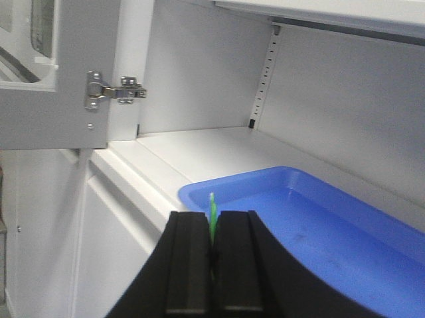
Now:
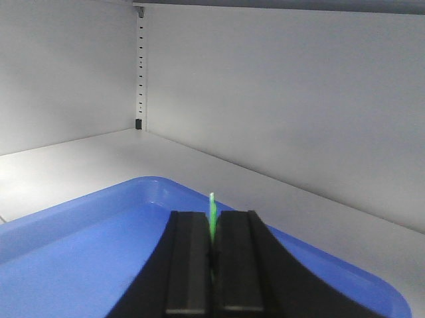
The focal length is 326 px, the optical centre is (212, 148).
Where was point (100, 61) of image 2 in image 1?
[238, 67]
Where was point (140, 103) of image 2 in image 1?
[257, 106]
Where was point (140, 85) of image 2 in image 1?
[261, 90]
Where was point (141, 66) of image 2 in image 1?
[266, 75]
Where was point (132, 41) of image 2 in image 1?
[263, 53]
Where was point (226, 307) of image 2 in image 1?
on the gripper
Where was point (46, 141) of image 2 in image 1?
[189, 126]
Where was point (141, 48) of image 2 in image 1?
[269, 60]
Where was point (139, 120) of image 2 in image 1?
[253, 121]
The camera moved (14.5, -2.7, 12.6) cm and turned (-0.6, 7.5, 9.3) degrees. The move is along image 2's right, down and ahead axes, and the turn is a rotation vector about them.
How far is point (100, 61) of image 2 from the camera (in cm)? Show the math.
Match in image 1: (238, 67)
Lens distortion: small
Corrected for the turn = (238, 67) rotated by (0.6, -7.5, -9.3) degrees = (182, 64)
Parallax in x = 182 - 100 = 82 px
Pixels from centre = 182 - 212 = -30 px
Depth = (focal length * move right - pixels from centre * move ahead) / parallax = (326 * 14.5 - (-30) * 12.6) / 82 = (4727 - (-378)) / 82 = 5105 / 82 = 62.3 cm
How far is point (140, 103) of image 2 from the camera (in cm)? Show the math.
Match in image 1: (257, 106)
Lens distortion: small
Corrected for the turn = (257, 106) rotated by (0.6, -7.5, -9.3) degrees = (207, 100)
Parallax in x = 207 - 140 = 67 px
Pixels from centre = 207 - 212 = -5 px
Depth = (focal length * move right - pixels from centre * move ahead) / parallax = (326 * 14.5 - (-5) * 12.6) / 67 = (4727 - (-63)) / 67 = 4790 / 67 = 71.5 cm
